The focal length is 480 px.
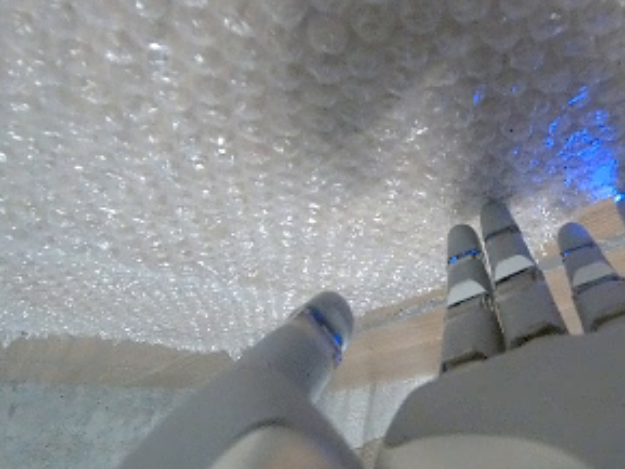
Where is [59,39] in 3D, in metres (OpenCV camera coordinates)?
(-0.048, -0.037, 0.115)

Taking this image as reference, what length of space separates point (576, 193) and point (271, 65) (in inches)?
3.99

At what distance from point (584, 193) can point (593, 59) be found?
0.061 meters

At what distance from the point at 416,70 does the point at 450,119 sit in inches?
0.71

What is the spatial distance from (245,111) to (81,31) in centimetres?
3.3

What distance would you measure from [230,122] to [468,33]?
0.206 ft

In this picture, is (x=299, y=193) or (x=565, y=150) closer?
(x=565, y=150)

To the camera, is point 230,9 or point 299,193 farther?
point 299,193

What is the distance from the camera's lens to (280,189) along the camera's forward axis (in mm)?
154

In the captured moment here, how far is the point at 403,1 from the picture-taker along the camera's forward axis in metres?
0.089

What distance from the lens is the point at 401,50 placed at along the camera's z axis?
0.099m

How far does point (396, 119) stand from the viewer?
118 millimetres

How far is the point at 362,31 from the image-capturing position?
97mm

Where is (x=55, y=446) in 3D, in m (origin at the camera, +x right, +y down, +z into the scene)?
(-0.354, 0.285, 0.853)

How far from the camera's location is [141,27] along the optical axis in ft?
0.355

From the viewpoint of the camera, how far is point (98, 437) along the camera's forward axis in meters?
0.884

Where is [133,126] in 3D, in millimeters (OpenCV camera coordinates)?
(-42, -25, 137)

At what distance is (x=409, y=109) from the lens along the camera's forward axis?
11.4cm

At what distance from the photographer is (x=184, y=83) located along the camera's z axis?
4.71 inches

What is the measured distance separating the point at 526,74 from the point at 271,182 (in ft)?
0.263
